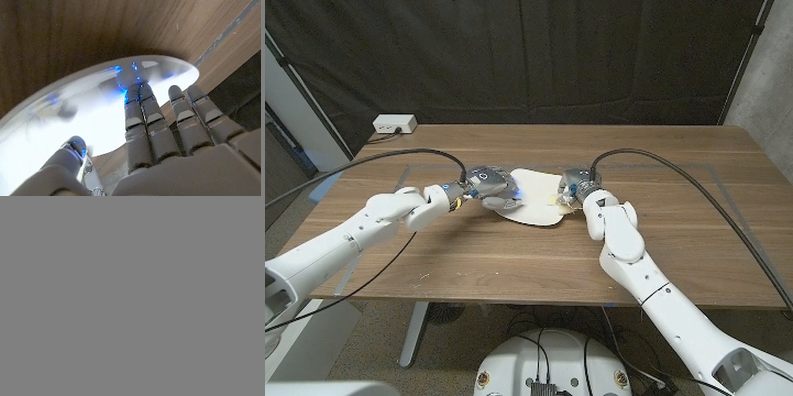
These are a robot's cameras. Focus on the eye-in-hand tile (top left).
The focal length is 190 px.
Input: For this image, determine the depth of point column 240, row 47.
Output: 9.1 in, roughly.
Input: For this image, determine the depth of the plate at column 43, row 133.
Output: 5.0 in, roughly.
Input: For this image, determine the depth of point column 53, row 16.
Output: 3.1 in, roughly.
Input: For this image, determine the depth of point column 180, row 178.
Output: 2.4 in, roughly.
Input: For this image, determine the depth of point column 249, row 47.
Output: 9.7 in, roughly.
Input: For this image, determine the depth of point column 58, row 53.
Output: 3.8 in, roughly.
